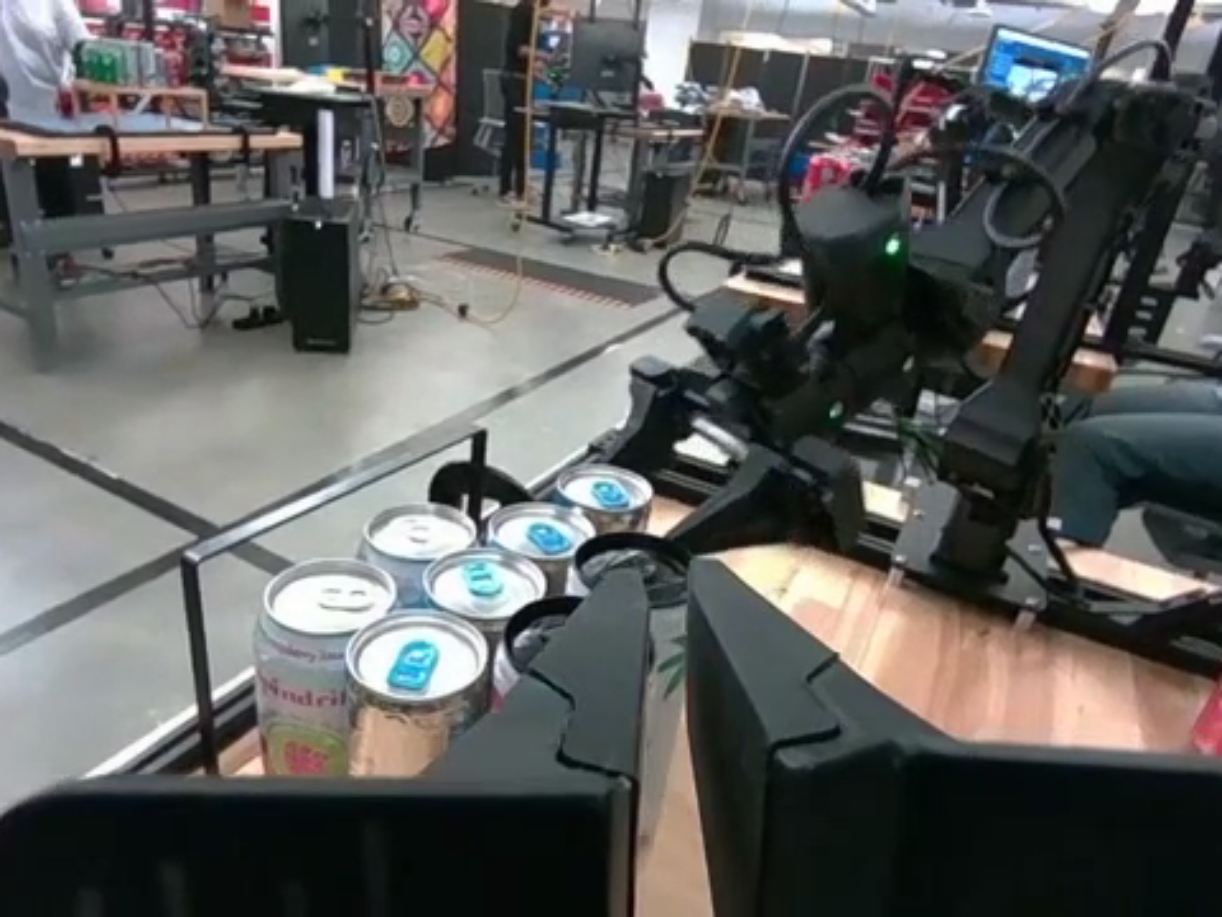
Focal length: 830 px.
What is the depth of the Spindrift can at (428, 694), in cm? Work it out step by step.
Physical size ≈ 4.8 cm
Endpoints: (352, 694), (484, 694)
Size in pixels = 484 - 352 = 132 px
Depth = focal length * physical size / size in pixels = 830 * 4.8 / 132 = 30.2 cm
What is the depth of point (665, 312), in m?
4.700
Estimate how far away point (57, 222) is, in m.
3.037
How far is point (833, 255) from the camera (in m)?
0.437
